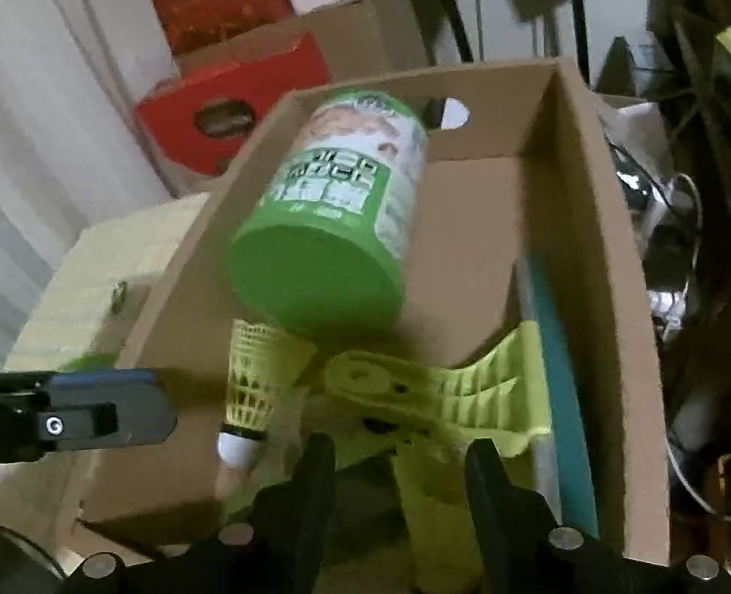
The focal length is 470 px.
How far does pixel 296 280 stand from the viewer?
25.2cm

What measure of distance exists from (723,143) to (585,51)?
536 mm

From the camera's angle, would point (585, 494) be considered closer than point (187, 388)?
Yes

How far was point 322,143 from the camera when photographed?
0.26 metres

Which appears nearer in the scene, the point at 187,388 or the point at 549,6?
the point at 187,388

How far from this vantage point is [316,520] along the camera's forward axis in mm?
89

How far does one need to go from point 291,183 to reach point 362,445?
0.457ft

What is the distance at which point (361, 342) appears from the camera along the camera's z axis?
0.29 meters

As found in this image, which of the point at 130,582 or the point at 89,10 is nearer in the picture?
the point at 130,582

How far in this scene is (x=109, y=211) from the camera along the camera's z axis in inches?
25.39

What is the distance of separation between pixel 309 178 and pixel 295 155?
36 millimetres

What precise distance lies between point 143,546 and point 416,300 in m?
0.21

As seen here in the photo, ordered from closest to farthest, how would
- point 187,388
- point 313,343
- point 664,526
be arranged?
point 664,526
point 187,388
point 313,343

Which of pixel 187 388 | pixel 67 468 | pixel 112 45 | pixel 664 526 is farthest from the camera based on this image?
pixel 112 45

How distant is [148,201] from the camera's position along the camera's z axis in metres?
0.69

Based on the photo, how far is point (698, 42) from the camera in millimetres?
510

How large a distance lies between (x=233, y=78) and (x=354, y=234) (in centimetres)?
53.7

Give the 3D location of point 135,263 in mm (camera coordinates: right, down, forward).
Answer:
(-242, -38, 451)

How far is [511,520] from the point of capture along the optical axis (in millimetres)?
82

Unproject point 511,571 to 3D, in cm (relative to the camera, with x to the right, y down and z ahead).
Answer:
(2.5, 4.8, 6.8)

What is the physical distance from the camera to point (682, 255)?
422 mm

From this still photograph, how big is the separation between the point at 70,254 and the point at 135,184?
0.549 feet

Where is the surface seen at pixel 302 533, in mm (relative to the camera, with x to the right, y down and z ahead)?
(-13, 45, 80)
